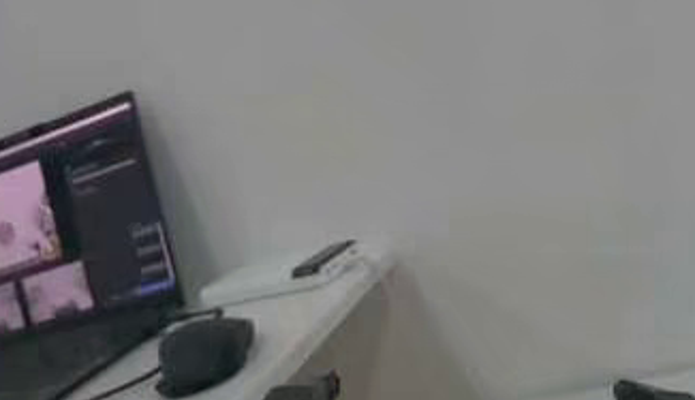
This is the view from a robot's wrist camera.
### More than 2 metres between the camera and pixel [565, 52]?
No.

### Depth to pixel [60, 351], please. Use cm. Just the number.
80.7

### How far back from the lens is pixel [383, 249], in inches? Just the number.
30.9

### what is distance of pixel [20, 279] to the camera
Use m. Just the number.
0.938

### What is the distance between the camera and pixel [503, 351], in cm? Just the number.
75.6

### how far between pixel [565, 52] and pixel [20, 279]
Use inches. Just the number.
28.1

